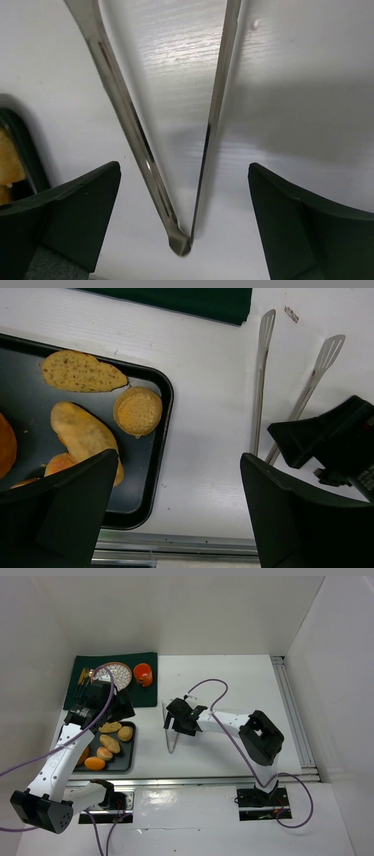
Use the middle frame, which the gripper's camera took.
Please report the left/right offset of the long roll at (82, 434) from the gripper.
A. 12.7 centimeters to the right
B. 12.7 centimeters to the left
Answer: B
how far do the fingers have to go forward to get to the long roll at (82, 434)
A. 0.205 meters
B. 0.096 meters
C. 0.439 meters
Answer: B
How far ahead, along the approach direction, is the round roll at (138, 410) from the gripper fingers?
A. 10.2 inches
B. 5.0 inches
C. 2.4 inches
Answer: B
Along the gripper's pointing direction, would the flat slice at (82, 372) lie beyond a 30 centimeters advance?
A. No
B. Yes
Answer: A
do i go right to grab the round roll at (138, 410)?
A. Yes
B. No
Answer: B
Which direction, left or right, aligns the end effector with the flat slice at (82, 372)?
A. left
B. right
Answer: A
